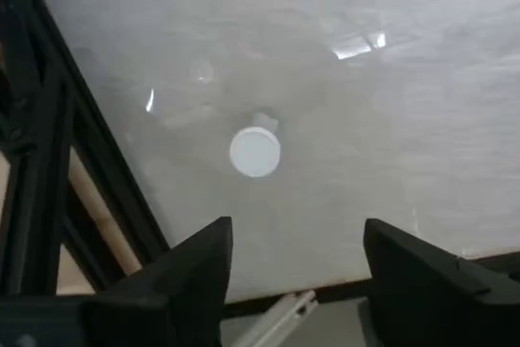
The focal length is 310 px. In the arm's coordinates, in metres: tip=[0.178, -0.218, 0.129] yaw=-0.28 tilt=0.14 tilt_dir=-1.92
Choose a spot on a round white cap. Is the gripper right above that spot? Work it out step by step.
Round white cap: at (254, 145)
Spot straight below the gripper: (288, 120)
Error right in the image ≈ -0.020 m
Error up in the image ≈ 0.004 m
Image right, in the arm's axes = (cos(yaw), sin(yaw)) = (cos(-0.28), sin(-0.28)) = (0.961, -0.276)
Image up, in the arm's axes = (-sin(yaw), cos(yaw)) = (0.276, 0.961)
Move = error right × image right + error up × image up = -0.020 × (0.961, -0.276) + 0.004 × (0.276, 0.961) = (-0.018, 0.009) m
New position = tip + move = (0.178, -0.218) + (-0.018, 0.009) = (0.160, -0.209) m
Length of the move = √((-0.018)² + 0.009²) = 0.02012 m
Lined up (within 0.02 m)? 0.02012 ≥ 0.02, so no
